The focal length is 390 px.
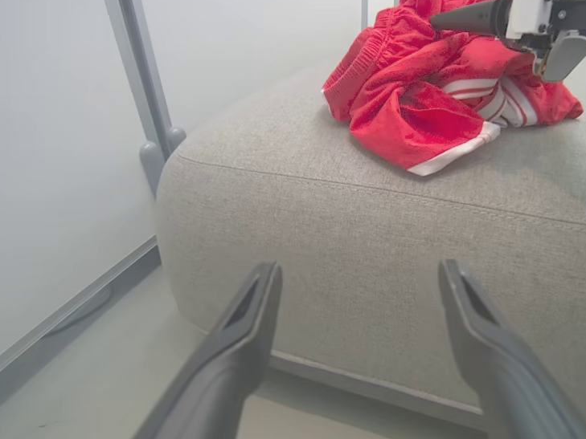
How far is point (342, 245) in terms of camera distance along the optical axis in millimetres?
346

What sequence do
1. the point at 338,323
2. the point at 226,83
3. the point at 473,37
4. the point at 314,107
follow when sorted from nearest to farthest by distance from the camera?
the point at 473,37 → the point at 338,323 → the point at 314,107 → the point at 226,83

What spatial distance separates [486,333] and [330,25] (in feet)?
4.59

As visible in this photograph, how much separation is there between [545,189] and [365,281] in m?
0.17

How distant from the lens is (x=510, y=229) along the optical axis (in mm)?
284

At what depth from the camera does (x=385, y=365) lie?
0.39 metres

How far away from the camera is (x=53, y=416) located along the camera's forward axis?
1.882 feet

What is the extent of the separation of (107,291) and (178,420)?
764mm

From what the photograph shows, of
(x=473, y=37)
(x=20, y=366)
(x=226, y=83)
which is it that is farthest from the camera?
(x=226, y=83)

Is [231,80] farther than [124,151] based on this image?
Yes

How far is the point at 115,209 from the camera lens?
719 millimetres

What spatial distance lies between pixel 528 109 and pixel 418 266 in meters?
0.18

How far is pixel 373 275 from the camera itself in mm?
341

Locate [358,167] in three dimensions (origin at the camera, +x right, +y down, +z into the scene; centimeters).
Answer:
(5.8, -4.7, 34.9)

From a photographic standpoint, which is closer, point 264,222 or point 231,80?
point 264,222

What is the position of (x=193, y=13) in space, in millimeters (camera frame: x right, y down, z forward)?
(-181, -385, 794)

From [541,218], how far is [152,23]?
0.70 m

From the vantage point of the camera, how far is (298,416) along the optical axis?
0.52 metres

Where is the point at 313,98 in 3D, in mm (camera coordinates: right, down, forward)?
(25, -141, 468)

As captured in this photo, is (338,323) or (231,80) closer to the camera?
(338,323)

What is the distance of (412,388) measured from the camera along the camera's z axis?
39.2 cm

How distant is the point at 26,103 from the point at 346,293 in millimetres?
488

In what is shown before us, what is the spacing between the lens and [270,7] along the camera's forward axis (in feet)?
3.29
